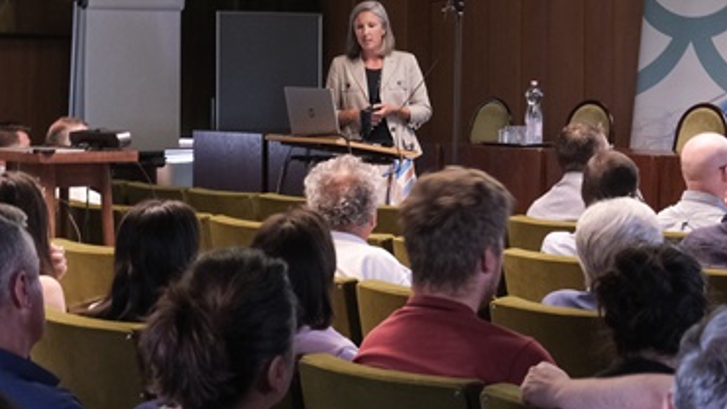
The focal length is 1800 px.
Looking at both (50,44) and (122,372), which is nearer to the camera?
(122,372)

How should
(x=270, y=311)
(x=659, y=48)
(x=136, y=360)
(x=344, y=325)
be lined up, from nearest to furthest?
(x=270, y=311) → (x=136, y=360) → (x=344, y=325) → (x=659, y=48)

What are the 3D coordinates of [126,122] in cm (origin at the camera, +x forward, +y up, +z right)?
(1407, 63, -184)

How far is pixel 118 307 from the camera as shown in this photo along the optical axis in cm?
471

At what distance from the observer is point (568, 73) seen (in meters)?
14.3

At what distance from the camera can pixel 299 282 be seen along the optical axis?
14.4ft

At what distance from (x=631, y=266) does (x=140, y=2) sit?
35.9 feet

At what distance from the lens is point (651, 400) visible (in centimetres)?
326

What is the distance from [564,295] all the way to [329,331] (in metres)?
0.92

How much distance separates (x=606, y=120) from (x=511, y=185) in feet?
5.18

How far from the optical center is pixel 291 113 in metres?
11.2

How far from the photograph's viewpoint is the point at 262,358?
3066 millimetres

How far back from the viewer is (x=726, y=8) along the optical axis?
509 inches

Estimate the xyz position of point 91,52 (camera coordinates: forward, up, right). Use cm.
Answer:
(1389, 117, -208)

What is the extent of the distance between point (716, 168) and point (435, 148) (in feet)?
17.1

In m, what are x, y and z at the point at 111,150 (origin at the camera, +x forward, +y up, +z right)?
(10.06, 0.30, -1.40)

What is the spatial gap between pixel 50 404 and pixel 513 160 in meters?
8.10

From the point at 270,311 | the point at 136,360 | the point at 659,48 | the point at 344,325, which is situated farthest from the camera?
the point at 659,48

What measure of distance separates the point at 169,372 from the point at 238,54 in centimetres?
1178

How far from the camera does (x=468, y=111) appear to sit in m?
15.1

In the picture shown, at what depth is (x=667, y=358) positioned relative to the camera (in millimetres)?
3585

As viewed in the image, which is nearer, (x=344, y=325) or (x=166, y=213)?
(x=166, y=213)

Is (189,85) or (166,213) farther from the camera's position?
(189,85)
